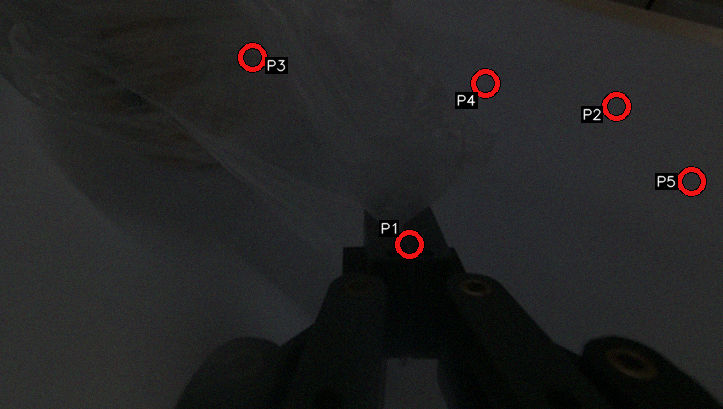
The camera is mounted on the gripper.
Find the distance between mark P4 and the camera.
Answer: 24.5 cm.
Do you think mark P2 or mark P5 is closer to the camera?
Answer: Mark P5.
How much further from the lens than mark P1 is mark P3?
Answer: 6.5 cm.
